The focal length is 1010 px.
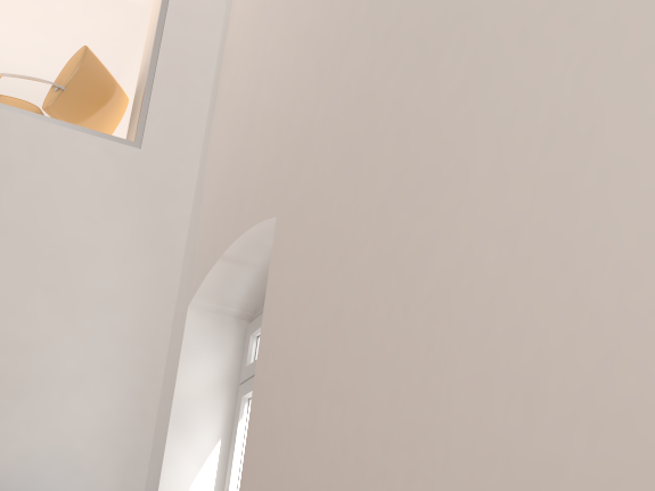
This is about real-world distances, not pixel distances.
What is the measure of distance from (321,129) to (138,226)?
6.79 ft

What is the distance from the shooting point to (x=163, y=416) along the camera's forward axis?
16.9ft

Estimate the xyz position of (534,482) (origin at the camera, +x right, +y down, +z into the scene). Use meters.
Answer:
(0.41, 0.47, 1.98)

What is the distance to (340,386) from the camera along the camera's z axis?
304 cm

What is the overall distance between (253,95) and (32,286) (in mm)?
1539

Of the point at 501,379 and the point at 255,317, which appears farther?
the point at 255,317

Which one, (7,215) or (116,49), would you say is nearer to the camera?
(7,215)

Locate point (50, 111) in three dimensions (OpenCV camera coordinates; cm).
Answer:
(-155, -75, 568)

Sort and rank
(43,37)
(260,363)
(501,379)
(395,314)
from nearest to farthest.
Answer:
(501,379)
(395,314)
(260,363)
(43,37)

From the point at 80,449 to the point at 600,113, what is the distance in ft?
12.2

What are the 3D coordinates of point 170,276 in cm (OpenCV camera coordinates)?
(-88, 17, 561)

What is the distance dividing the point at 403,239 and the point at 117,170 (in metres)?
3.17

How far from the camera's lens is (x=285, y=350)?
361 cm

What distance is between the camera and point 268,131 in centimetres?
462

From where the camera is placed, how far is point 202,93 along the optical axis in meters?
6.09

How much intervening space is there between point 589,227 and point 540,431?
16.5 inches

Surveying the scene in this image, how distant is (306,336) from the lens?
3432mm

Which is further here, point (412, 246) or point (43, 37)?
point (43, 37)

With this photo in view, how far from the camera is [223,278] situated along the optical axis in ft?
16.6

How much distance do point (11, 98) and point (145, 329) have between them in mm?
1488

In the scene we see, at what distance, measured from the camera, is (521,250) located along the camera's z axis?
227 centimetres

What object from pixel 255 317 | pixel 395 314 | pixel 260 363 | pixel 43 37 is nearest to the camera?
pixel 395 314

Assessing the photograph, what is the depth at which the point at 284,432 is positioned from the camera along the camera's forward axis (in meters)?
3.40
